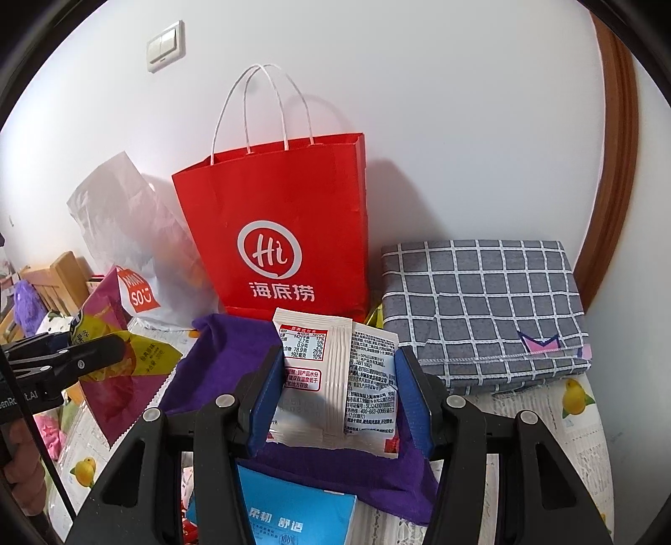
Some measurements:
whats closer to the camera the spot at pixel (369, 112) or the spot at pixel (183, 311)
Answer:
The spot at pixel (369, 112)
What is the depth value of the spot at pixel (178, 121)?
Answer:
30.9 centimeters
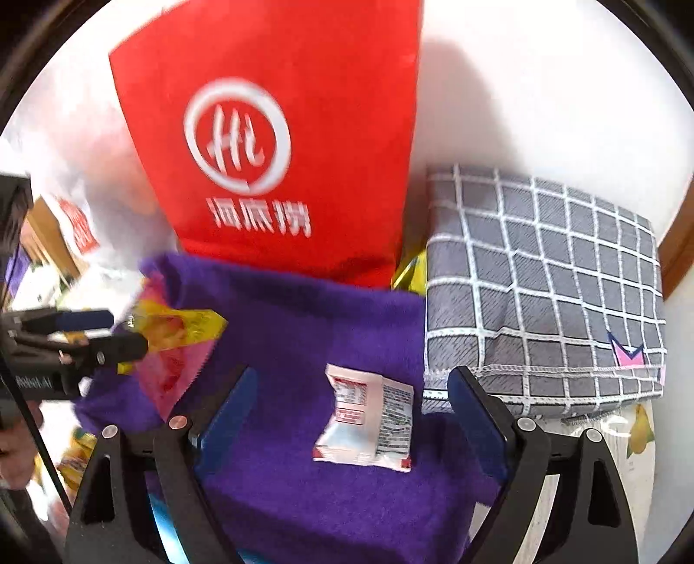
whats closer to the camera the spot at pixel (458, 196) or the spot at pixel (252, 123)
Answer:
The spot at pixel (252, 123)
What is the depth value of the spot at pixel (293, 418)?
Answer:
17.9 centimeters
